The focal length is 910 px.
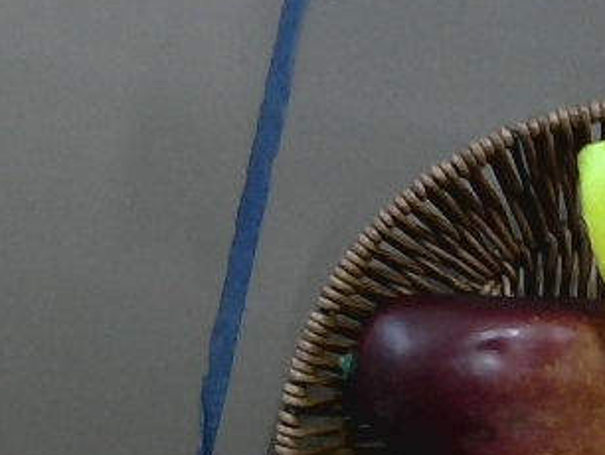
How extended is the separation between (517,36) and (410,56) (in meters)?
0.038

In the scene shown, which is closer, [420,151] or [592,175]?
[592,175]

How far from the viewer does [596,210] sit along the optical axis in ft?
0.836

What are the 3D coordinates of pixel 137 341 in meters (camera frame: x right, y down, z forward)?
(-0.062, 0.043, 0.344)

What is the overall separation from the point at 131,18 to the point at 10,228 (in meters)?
0.094

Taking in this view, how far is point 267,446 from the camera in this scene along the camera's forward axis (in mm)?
336

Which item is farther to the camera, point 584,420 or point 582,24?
point 582,24

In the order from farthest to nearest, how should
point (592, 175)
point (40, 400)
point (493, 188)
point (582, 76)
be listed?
point (40, 400) → point (582, 76) → point (493, 188) → point (592, 175)

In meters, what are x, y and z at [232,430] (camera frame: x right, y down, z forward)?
(-0.026, 0.075, 0.338)

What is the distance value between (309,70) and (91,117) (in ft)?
0.281

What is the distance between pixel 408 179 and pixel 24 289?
15.2 centimetres

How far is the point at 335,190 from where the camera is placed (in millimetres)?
336

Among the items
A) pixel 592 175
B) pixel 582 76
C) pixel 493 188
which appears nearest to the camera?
pixel 592 175

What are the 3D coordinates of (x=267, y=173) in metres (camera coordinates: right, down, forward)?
(-0.013, -0.020, 0.339)

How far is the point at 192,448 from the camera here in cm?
33.9

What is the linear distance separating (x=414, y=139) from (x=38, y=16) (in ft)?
0.503

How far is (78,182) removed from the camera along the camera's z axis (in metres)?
0.349

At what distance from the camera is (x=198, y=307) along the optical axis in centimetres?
34.1

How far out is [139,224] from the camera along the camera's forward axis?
0.345 meters

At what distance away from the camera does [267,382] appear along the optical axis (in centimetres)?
33.6

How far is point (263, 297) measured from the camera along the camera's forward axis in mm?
338

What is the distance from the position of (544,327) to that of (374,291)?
0.056m
